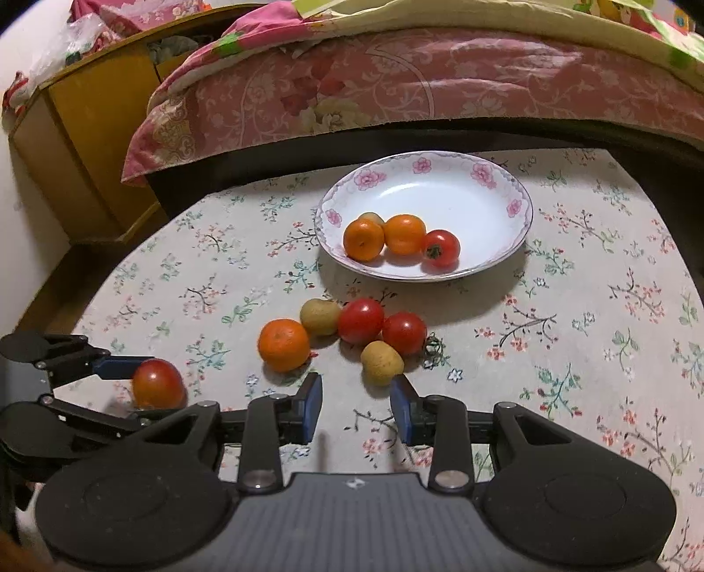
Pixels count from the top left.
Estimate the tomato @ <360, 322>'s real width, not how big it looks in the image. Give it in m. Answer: ~0.028 m
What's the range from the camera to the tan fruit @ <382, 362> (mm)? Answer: ~190 mm
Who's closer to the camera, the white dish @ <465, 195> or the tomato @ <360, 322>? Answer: the tomato
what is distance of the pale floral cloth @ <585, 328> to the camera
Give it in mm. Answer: ~187 mm
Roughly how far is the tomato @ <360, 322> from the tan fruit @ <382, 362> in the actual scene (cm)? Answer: ~3.0 cm
